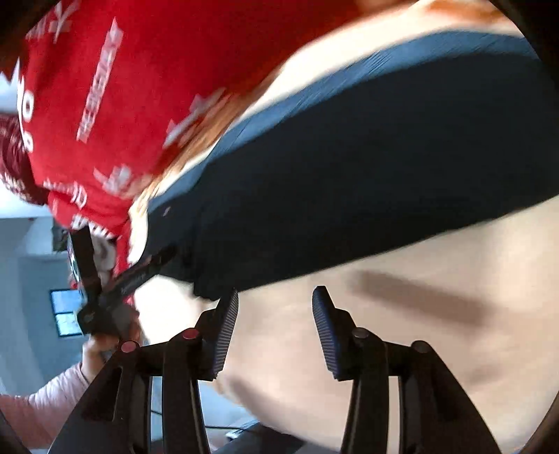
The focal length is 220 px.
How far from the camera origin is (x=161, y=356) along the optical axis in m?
0.067

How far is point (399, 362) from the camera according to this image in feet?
0.207

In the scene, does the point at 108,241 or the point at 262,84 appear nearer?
the point at 262,84

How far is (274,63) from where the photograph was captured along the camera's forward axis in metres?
0.209

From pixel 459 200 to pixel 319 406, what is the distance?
0.217 meters

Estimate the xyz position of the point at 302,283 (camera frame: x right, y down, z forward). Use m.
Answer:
(0.023, 0.042, 0.190)

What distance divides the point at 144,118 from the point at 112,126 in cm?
8.0

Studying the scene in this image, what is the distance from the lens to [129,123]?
0.270 m

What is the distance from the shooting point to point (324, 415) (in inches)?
6.22

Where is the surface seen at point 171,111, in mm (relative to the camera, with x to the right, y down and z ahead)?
(-165, -195, 270)

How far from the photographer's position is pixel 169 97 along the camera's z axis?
24.1 centimetres

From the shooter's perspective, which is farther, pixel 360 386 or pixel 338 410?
pixel 338 410

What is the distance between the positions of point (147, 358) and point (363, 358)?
82mm

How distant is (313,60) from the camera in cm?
18.7

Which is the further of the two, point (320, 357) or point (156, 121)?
point (156, 121)

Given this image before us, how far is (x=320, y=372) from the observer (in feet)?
0.552

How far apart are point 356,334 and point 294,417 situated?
201 mm

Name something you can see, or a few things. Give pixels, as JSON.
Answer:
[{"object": "pants", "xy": [349, 174]}]
